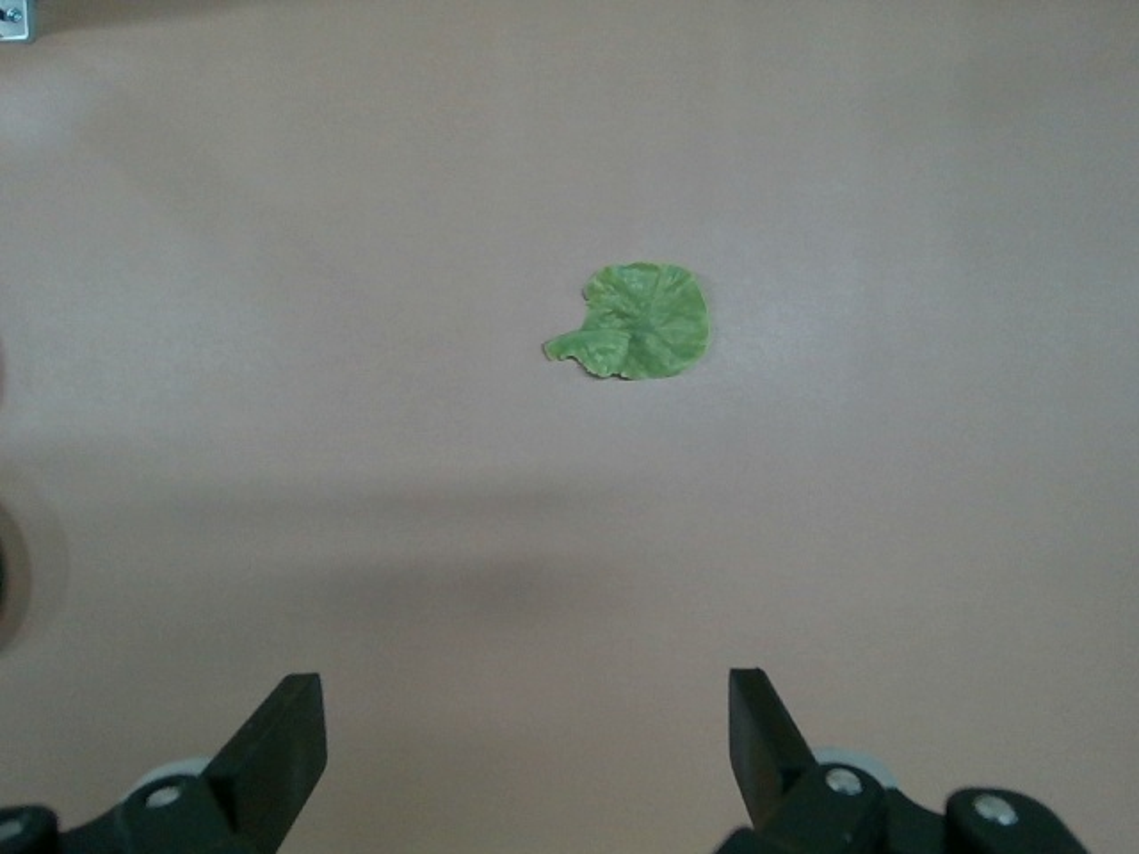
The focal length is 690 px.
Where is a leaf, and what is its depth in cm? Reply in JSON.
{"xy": [643, 330], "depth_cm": 61.6}
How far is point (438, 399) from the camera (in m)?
0.630
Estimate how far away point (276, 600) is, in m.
0.647
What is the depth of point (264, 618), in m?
0.648
